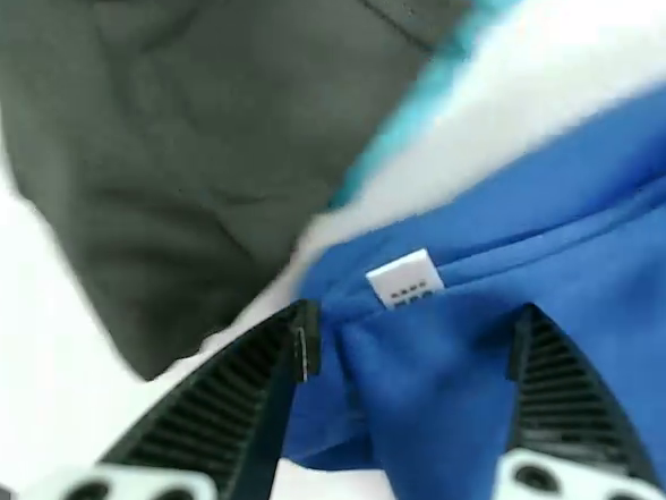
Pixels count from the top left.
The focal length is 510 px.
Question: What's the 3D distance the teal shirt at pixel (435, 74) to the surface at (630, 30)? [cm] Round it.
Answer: roughly 6 centimetres

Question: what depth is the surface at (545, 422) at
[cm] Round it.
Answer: 9 centimetres or so.

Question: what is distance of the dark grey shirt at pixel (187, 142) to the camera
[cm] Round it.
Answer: I'd say 14 centimetres.

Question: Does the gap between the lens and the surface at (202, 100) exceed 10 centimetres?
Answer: Yes

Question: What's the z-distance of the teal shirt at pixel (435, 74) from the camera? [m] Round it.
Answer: About 0.16 metres.

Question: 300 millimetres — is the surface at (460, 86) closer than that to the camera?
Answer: Yes

